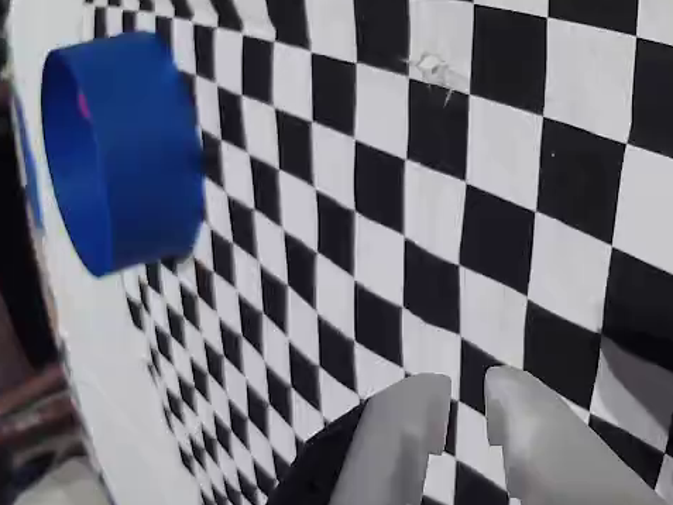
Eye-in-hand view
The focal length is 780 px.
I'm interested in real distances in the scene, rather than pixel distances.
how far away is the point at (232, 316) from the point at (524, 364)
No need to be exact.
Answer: roughly 16 cm
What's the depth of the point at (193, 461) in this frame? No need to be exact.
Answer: roughly 41 cm
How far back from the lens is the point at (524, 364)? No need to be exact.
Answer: roughly 17 cm
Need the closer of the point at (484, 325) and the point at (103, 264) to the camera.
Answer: the point at (484, 325)
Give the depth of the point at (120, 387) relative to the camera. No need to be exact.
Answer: roughly 51 cm
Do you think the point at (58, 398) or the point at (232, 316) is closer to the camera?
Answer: the point at (232, 316)
